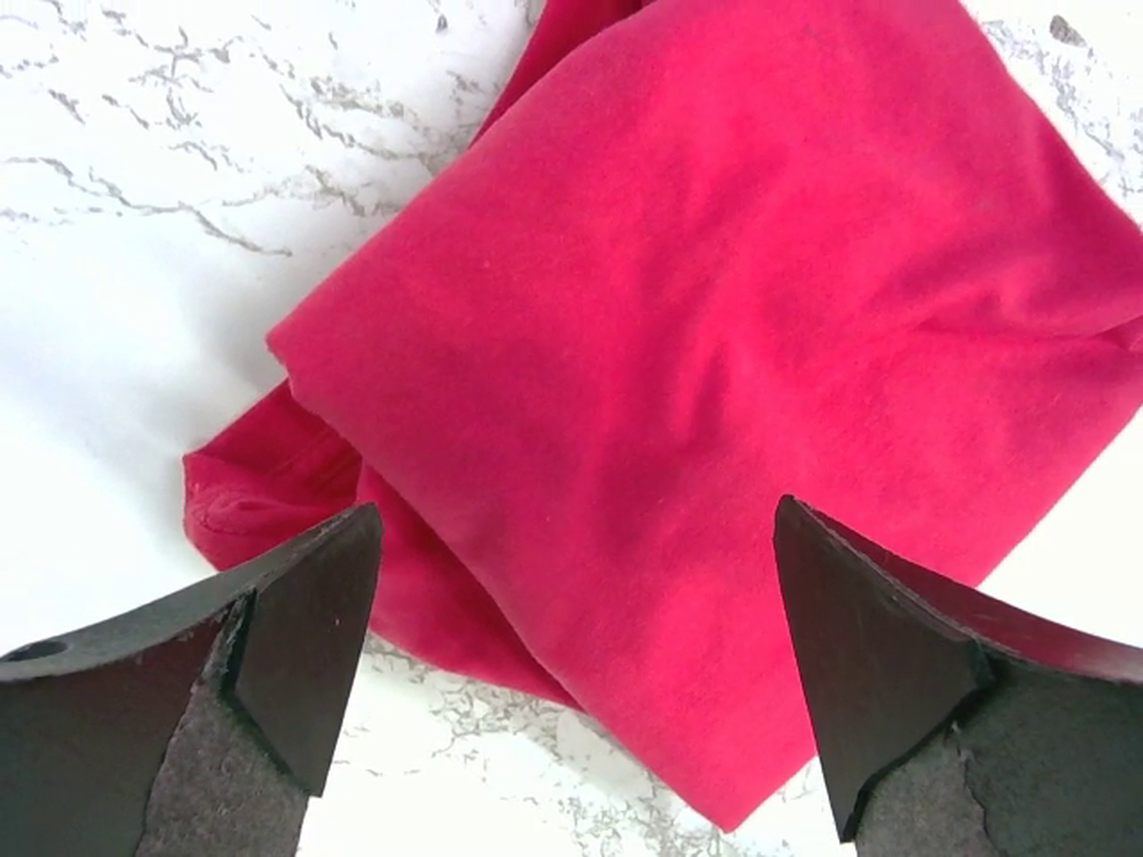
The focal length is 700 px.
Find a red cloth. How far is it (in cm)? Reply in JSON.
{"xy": [752, 250], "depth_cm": 16.8}
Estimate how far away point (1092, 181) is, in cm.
18.2
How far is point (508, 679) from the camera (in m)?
0.21
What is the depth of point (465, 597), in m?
0.19
